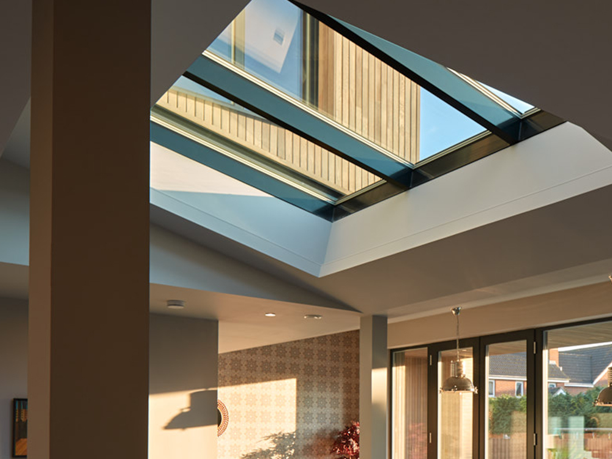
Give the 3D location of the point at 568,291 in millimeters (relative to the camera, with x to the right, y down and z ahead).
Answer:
(2401, 562, 6643)

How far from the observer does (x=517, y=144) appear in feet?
13.5

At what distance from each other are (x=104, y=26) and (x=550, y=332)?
21.8 ft

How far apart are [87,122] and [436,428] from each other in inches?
319

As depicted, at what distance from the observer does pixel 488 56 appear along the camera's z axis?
224 cm

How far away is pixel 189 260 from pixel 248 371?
5252 millimetres

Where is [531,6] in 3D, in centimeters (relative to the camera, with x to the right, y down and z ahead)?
(62, -61, 199)

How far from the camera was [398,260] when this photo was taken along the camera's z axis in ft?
16.6

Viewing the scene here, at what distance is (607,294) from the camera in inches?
245

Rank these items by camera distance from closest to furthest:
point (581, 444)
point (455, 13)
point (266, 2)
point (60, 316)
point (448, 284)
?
point (60, 316) → point (455, 13) → point (266, 2) → point (448, 284) → point (581, 444)

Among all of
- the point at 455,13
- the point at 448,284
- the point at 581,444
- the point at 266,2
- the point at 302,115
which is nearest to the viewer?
the point at 455,13

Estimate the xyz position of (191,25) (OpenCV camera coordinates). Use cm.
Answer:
(-42, -74, 267)

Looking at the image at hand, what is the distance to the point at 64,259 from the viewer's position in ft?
3.89

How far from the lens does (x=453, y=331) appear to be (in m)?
8.09

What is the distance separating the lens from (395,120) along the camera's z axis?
460 centimetres

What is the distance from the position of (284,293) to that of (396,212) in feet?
4.21

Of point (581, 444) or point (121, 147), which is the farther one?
point (581, 444)

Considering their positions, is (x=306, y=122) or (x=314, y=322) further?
(x=314, y=322)

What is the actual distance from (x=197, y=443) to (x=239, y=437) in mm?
3310

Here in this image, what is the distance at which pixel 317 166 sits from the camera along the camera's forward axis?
514 cm

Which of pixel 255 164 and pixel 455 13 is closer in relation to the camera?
pixel 455 13

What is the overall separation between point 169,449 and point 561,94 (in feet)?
17.5

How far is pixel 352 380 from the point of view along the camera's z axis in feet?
37.3
